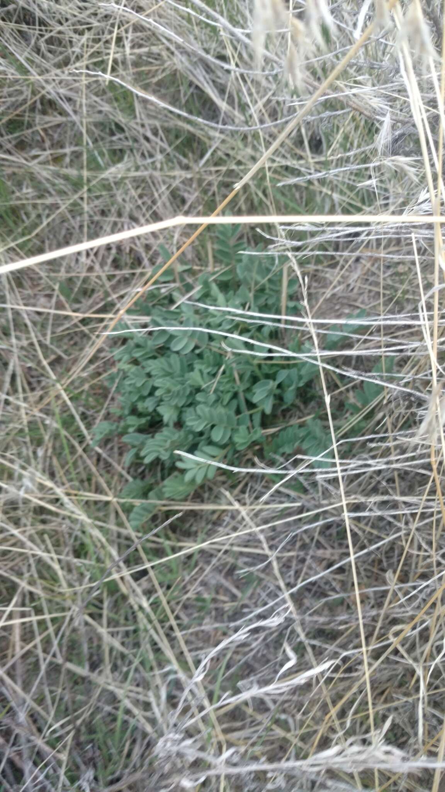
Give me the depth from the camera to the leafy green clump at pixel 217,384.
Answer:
29.5 inches.
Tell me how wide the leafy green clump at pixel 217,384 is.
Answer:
10.6 inches.
